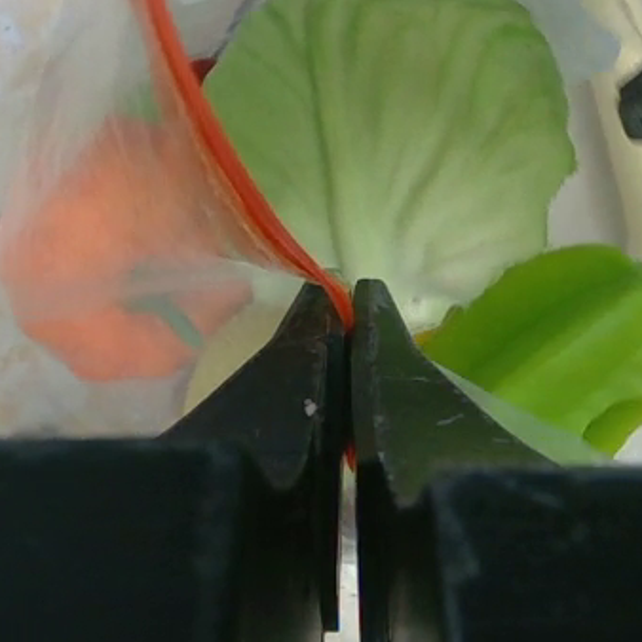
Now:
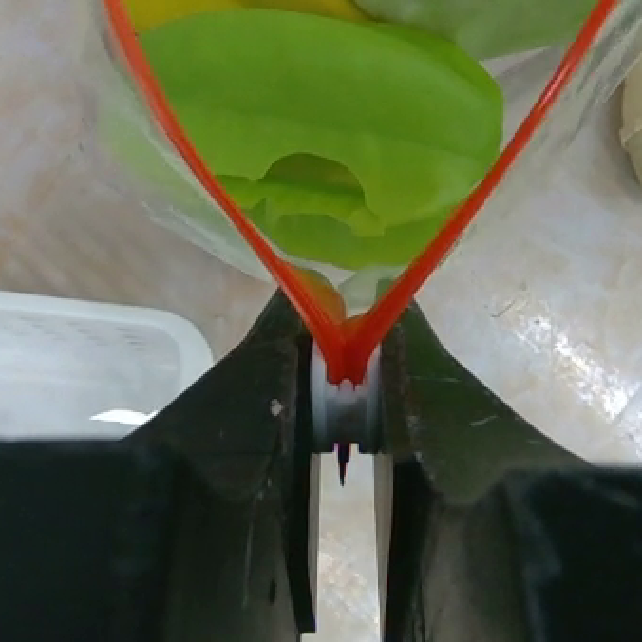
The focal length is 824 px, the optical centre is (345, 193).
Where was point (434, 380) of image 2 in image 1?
on the gripper
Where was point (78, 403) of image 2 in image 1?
hidden
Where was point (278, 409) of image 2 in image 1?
on the gripper
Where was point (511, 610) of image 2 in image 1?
on the gripper
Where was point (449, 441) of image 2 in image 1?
on the gripper
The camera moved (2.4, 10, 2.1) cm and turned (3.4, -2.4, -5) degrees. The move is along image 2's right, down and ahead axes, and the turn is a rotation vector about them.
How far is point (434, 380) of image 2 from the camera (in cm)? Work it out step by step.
Match in image 1: it moves with the camera, so can't triangulate
Estimated depth ≈ 9.4 cm
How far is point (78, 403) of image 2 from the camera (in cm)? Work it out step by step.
Match in image 1: hidden, so can't triangulate
Estimated depth ≈ 31.8 cm
